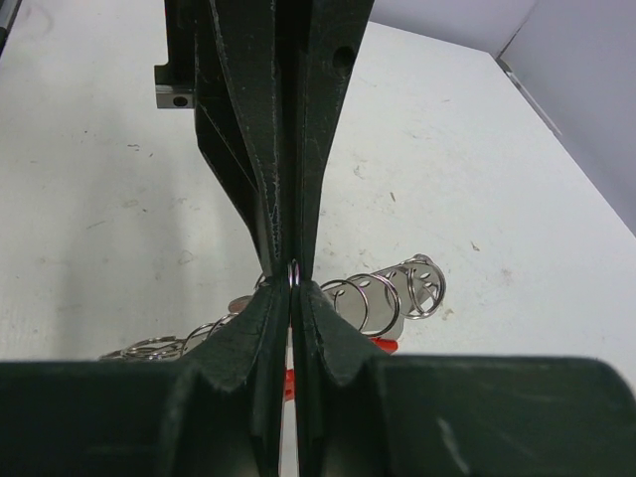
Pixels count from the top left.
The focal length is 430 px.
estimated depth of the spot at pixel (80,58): 38.3 cm
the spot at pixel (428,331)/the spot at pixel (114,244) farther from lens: the spot at pixel (428,331)
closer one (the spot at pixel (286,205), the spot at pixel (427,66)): the spot at pixel (286,205)
